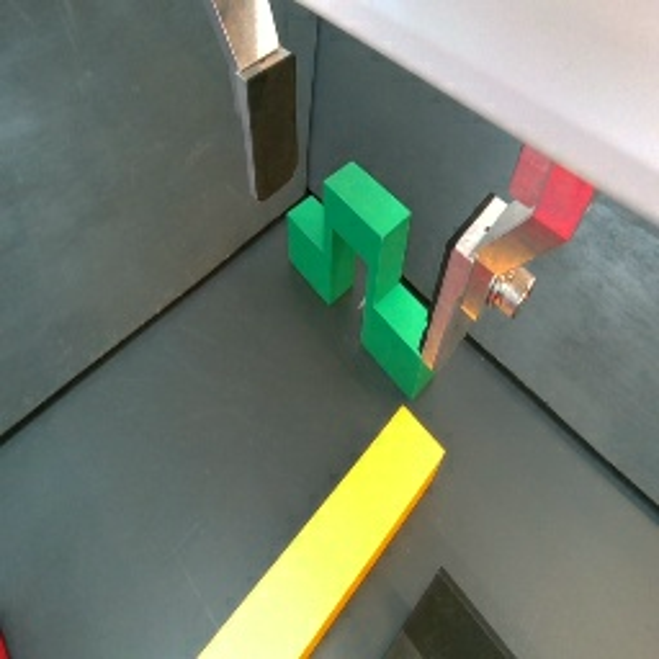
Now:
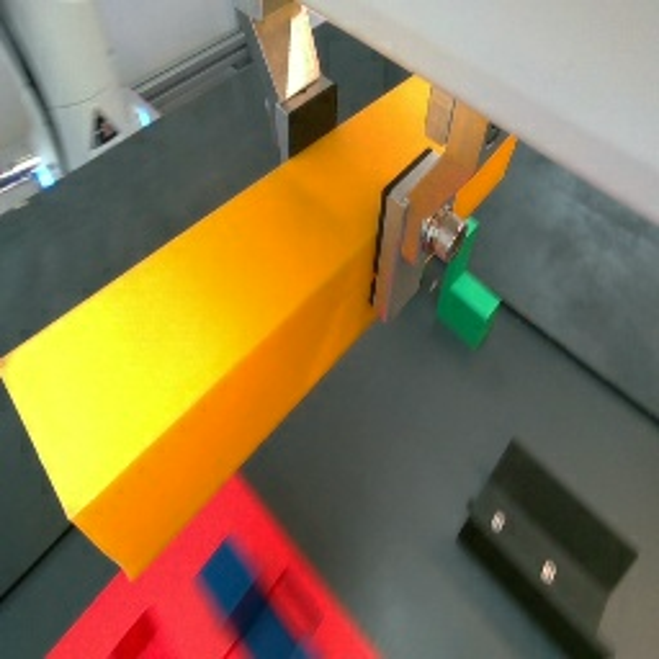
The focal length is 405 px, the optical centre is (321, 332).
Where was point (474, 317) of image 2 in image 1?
[408, 354]
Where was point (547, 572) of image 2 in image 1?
out of view
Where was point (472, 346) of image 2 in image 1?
[408, 393]
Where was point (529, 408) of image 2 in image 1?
[484, 498]
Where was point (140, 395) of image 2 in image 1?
out of view
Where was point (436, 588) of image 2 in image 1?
out of view
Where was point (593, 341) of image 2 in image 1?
[590, 399]
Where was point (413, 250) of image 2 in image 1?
moved
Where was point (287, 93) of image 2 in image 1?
moved
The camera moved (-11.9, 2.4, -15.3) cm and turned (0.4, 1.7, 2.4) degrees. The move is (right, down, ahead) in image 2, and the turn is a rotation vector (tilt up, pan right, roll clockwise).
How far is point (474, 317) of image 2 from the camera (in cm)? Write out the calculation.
Same point in image 1: (408, 354)
Lens distortion: small
With the camera's turn undone = (408, 354) rotated by (-0.4, -1.7, -2.4) degrees = (396, 353)
Disparity in x = 396 - 474 = -78 px
Pixels from centre = 396 - 321 = 75 px
Depth = (focal length · move right - pixels from centre · move ahead) / disparity = (405 · (-11.9) - 75 · (-15.3)) / (-78) = (-4819.5 - (-1147.5)) / (-78) = -3672 / (-78) = 47.1 cm
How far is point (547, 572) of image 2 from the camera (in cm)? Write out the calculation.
Same point in image 1: out of view, so can't triangulate
Depth by eye ≈ 35.8 cm
